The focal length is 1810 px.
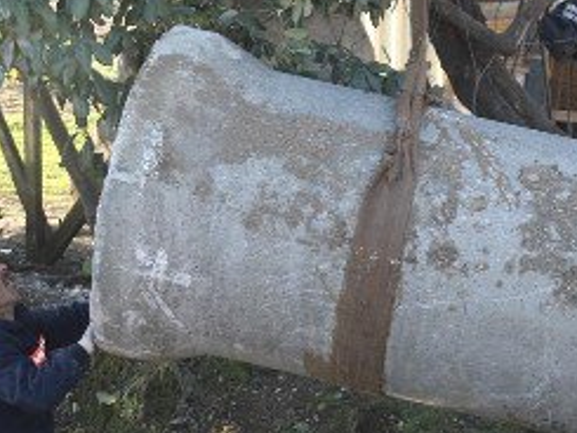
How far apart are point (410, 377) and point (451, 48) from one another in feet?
5.70

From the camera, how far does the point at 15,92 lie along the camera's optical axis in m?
12.1

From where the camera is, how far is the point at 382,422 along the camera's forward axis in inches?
272

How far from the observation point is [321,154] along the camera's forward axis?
5.37 metres

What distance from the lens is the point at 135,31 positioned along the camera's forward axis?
20.4ft

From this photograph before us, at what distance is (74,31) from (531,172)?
5.15 ft

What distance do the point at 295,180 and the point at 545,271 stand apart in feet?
2.55

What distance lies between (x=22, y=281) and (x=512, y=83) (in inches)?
115

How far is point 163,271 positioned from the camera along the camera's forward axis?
17.6 feet

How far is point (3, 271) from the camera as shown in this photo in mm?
6469

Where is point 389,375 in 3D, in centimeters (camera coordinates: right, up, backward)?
(30, -48, -540)

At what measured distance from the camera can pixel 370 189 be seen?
17.4 feet

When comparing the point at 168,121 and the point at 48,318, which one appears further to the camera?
the point at 48,318

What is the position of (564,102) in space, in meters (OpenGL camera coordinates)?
(1.50, 0.62, -9.84)

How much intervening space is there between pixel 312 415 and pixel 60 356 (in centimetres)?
128

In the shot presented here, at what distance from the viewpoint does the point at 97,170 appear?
7250 mm

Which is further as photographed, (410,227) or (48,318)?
(48,318)

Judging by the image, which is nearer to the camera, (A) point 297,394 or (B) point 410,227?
(B) point 410,227

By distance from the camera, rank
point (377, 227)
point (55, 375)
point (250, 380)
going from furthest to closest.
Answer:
point (250, 380) → point (55, 375) → point (377, 227)

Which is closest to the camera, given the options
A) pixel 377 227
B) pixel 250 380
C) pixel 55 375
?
pixel 377 227

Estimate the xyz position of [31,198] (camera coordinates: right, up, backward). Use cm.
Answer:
(-122, 8, -878)

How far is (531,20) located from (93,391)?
2528 millimetres

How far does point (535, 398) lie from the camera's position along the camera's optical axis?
211 inches
